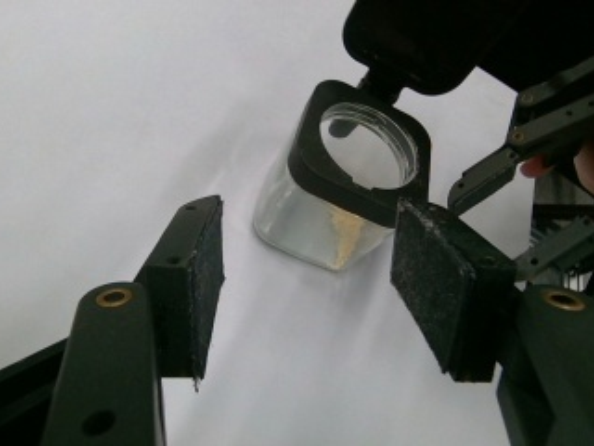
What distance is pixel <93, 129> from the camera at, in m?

~0.25 metres

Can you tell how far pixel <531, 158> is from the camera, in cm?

~23 centimetres

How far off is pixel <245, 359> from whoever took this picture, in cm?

~22 centimetres

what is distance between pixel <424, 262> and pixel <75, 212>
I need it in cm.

~20 centimetres

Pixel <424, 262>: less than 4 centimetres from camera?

no

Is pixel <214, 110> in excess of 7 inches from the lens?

yes

